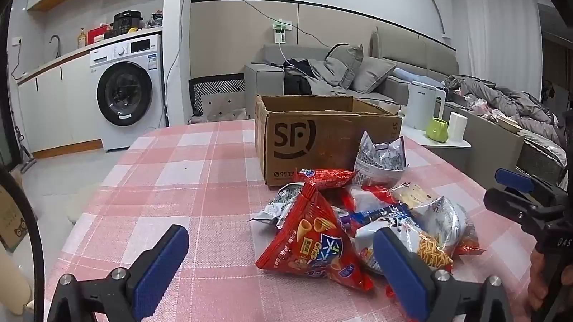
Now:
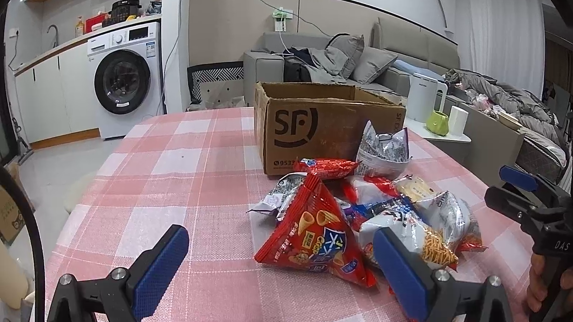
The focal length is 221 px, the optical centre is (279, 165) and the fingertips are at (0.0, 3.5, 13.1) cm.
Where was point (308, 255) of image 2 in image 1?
[306, 260]
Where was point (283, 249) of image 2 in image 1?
[283, 255]
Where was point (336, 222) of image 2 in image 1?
[333, 229]
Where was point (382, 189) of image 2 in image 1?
[379, 197]
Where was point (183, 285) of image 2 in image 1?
[187, 291]
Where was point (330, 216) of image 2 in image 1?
[327, 223]
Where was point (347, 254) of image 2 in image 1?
[344, 259]
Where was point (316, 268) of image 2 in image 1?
[315, 274]
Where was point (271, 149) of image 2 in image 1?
[271, 161]
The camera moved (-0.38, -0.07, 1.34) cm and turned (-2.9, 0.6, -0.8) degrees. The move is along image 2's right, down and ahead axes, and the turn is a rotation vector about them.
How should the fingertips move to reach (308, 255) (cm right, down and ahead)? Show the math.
Match in image 1: (306, 260)
Lens distortion: small
With the camera's turn undone = (306, 260) rotated by (2.9, -0.6, 0.8) degrees = (302, 247)
Shift in y = 247 - 255 = -8 px, too small to triangulate
Depth ~ 20.5 cm
Right of the camera ~ 2.9 cm
Down from the camera ~ 8.8 cm
From the fingertips = (right, down, depth) - fingertips = (2.9, 8.8, 20.5) - (0.0, 3.5, 13.1) = (2.9, 5.3, 7.4) cm
Between the fingers? no
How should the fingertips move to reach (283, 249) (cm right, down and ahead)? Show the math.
Match in image 1: (283, 255)
Lens distortion: small
With the camera's turn undone = (283, 255) rotated by (2.9, -0.6, 0.8) degrees = (279, 242)
Shift in y = 242 - 249 = -7 px, too small to triangulate
Depth ~ 21.1 cm
Right of the camera ~ 0.4 cm
Down from the camera ~ 8.4 cm
From the fingertips = (right, down, depth) - fingertips = (0.4, 8.4, 21.1) - (0.0, 3.5, 13.1) = (0.4, 4.9, 8.0) cm
Between the fingers? no
